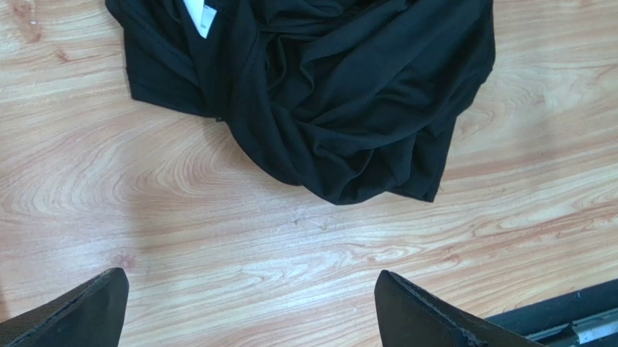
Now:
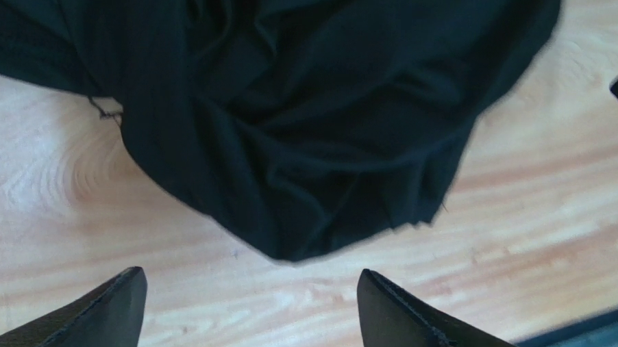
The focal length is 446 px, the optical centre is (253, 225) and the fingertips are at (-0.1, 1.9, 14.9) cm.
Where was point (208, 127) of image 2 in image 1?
[279, 120]
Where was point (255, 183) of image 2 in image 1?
[307, 150]
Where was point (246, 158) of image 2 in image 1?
[302, 137]
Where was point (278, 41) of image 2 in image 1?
[314, 77]
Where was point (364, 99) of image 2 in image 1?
[368, 105]
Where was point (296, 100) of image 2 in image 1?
[328, 109]
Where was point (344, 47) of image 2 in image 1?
[352, 75]
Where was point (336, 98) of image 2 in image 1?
[351, 104]
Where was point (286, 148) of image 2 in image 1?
[324, 130]
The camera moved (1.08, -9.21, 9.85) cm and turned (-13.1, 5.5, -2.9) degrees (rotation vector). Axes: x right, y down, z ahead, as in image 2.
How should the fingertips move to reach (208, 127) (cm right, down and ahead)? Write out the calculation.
In image 1: (279, 120)
Lens distortion: small
Without the rotation = (279, 120) rotated by (13.1, -5.5, 2.9) degrees = (245, 5)
Parallax in y = 5 - 127 = -122 px
Pixels from centre = 5 - 225 = -220 px
Depth = (focal length * move down - pixels from centre * move ahead) / parallax = (446 * (-9.21) - (-220) * 9.85) / (-122) = (-4107.66 - (-2167)) / (-122) = -1940.66 / (-122) = 15.9 cm
Right of the camera = (x - centre x) * depth / focal length = (208 - 253) * 15.9 / 446 = -1.6 cm
Down from the camera = (y - centre y) * depth / focal length = (127 - 225) * 15.9 / 446 = -3.5 cm
Offset = (right, down, depth) - fingertips = (-1.6, -3.5, 15.9) - (-0.1, 1.9, 14.9) = (-1.5, -5.4, 1.0) cm
Would the fingertips close on that exact spot? no
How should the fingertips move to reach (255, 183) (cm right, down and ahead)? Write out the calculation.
In image 1: (307, 150)
Lens distortion: small
Without the rotation = (307, 150) rotated by (13.1, -5.5, 2.9) degrees = (273, 42)
Parallax in y = 42 - 183 = -141 px
Pixels from centre = 42 - 225 = -183 px
Depth = (focal length * move down - pixels from centre * move ahead) / parallax = (446 * (-9.21) - (-183) * 9.85) / (-141) = (-4107.66 - (-1802.55)) / (-141) = -2305.11 / (-141) = 16.3 cm
Right of the camera = (x - centre x) * depth / focal length = (255 - 253) * 16.3 / 446 = 0.1 cm
Down from the camera = (y - centre y) * depth / focal length = (183 - 225) * 16.3 / 446 = -1.5 cm
Offset = (right, down, depth) - fingertips = (0.1, -1.5, 16.3) - (-0.1, 1.9, 14.9) = (0.2, -3.4, 1.4) cm
Would the fingertips close on that exact spot? no
